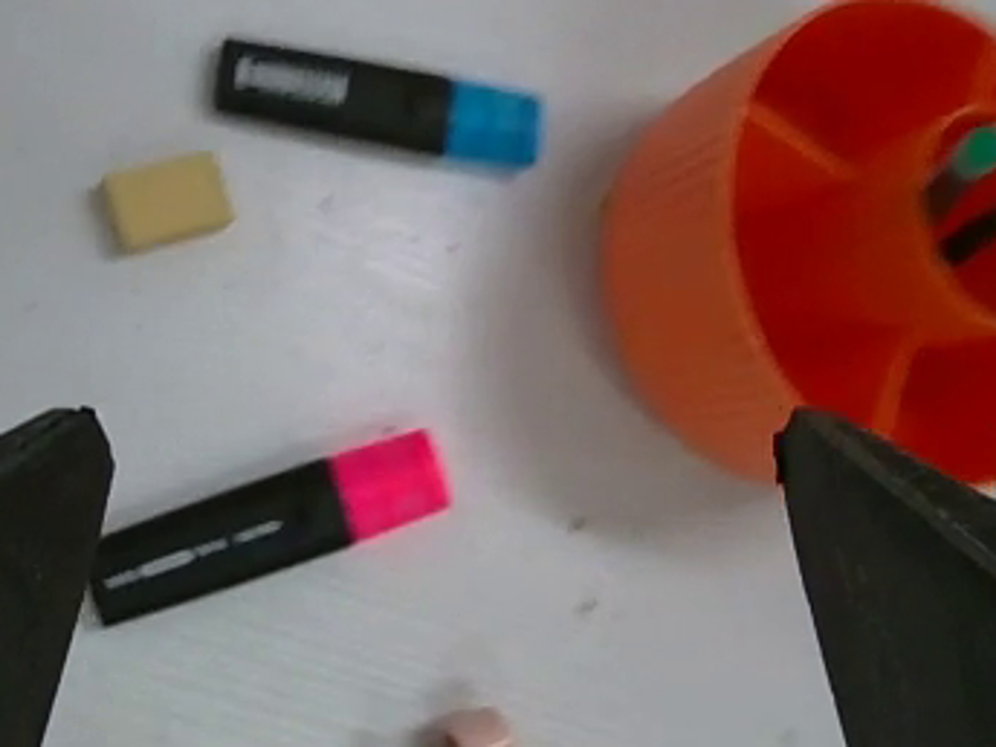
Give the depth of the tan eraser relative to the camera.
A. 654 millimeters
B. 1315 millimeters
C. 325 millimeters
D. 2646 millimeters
C

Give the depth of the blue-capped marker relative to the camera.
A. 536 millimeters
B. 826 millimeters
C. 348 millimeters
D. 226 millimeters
C

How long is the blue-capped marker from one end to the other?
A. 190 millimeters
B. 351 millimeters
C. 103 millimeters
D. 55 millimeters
C

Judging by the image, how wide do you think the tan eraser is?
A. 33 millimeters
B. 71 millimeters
A

